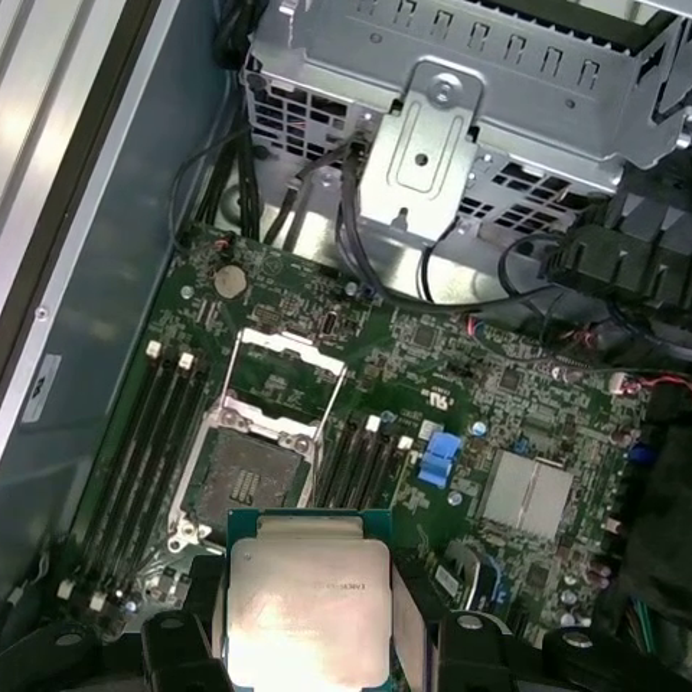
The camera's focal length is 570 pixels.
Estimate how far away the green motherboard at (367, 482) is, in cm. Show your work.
Actual size ≈ 29.9 cm
Endpoints: (120, 396), (592, 560)
Size in pixels = √((592 - 120)² + (560 - 396)²) = 500 px
Depth = focal length × actual size / size in pixels = 570 × 29.9 / 500 = 34.1 cm
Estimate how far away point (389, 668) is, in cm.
14.9
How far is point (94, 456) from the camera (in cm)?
34.6
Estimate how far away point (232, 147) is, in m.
0.371
